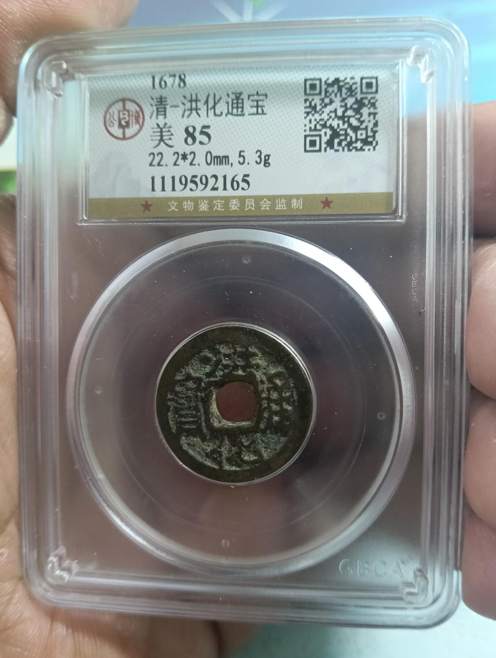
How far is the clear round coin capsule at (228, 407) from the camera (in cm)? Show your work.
Edge pixels: (65, 401), (414, 401)
Actual size ≈ 5.0 cm
Size in pixels = 414 − 65 = 349 px
Focal length ≈ 510 px
Distance = focal length × actual size / size in pixels = 510 × 5.0 / 349 = 7.3 cm
